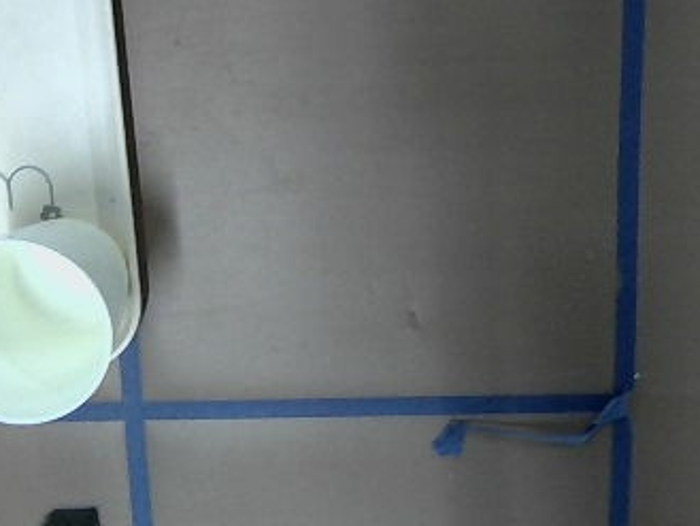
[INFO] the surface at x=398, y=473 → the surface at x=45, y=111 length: 246mm.
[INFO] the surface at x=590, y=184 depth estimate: 464mm.
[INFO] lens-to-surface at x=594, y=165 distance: 462mm.
